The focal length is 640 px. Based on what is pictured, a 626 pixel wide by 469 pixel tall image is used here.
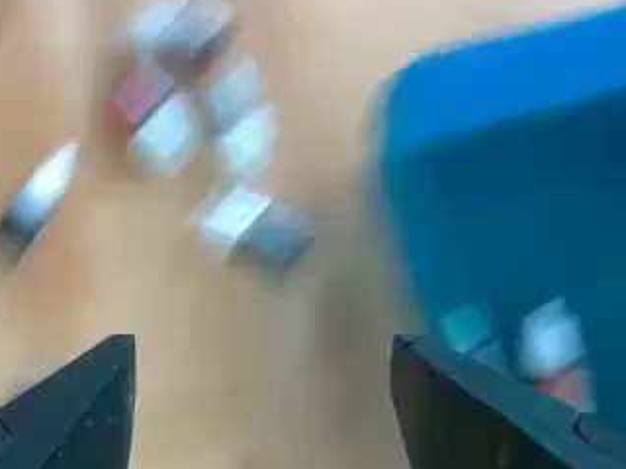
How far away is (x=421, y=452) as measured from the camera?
0.10 metres

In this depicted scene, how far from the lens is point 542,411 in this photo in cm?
7.9

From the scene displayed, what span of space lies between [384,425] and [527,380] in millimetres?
62

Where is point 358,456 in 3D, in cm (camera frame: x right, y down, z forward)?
(1.8, 9.2, 26.3)

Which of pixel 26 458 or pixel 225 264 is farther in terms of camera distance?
pixel 225 264

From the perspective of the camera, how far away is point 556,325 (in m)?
0.28

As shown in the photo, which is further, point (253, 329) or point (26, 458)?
point (253, 329)

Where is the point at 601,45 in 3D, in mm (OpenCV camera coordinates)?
(109, -72, 263)

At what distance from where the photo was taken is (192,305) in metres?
0.27

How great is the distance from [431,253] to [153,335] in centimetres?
12.5

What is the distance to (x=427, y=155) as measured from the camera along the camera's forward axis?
29.3cm

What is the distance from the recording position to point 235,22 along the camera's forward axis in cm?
29.9

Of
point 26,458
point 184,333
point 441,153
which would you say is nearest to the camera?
point 26,458

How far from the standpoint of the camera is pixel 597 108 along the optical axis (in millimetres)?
305

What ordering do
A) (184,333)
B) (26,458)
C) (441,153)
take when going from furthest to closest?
(441,153) → (184,333) → (26,458)

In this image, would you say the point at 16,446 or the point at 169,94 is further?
the point at 169,94

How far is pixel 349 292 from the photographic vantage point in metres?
0.28

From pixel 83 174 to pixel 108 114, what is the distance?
0.03 meters

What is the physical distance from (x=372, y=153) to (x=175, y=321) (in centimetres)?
11.4

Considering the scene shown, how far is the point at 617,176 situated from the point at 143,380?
224 mm

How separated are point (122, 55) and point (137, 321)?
0.12 metres

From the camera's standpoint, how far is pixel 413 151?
11.49 inches

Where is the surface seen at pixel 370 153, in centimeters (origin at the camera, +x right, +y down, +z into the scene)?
(2.4, -3.6, 29.1)
